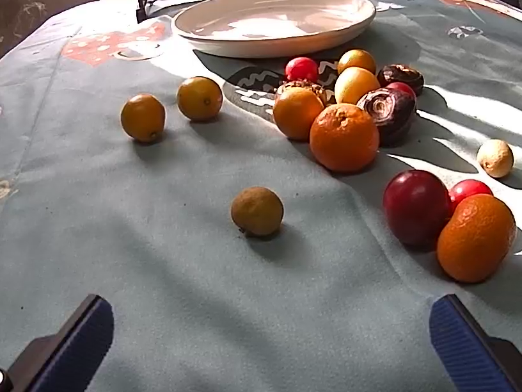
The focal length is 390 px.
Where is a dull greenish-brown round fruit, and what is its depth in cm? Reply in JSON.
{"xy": [257, 210], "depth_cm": 21.4}
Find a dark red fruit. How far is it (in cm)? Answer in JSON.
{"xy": [417, 202], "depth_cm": 19.1}
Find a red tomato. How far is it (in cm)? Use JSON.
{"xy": [300, 68], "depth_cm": 34.8}
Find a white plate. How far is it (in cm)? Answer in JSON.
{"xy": [282, 22], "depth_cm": 50.3}
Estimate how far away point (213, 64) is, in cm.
41.4
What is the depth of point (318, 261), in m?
0.204
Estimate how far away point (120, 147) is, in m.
0.307
